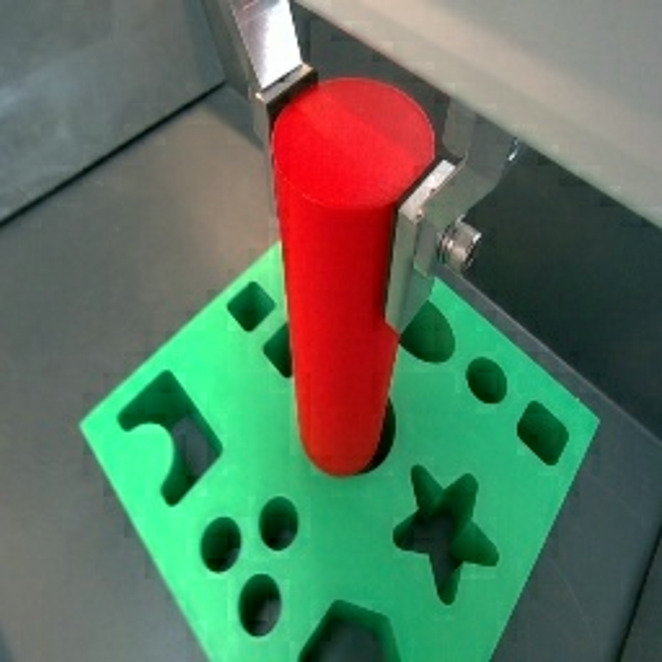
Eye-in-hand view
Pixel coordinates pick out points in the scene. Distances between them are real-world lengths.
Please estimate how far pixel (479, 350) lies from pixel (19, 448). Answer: ~33.1 centimeters.
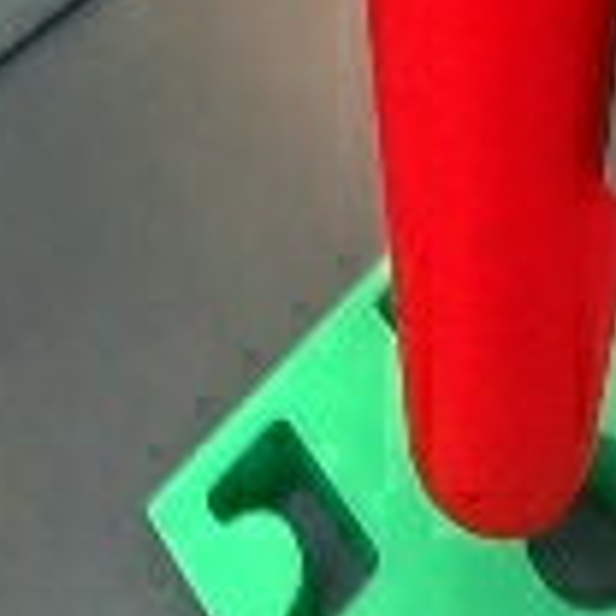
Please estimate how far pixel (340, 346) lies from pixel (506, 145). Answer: ~25.0 centimeters.
